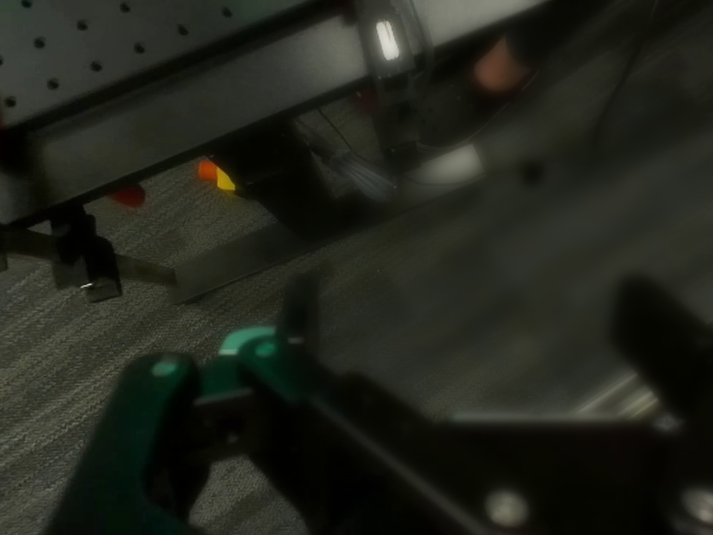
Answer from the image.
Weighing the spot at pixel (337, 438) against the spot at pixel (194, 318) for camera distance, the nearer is the spot at pixel (337, 438).
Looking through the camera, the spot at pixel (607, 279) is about 114.1 cm away.
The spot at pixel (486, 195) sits 119.5 cm from the camera.
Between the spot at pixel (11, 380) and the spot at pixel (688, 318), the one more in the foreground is the spot at pixel (688, 318).
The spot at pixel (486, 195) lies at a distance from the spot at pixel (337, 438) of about 115.8 cm.
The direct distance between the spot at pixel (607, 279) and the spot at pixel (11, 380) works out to 131.0 cm.
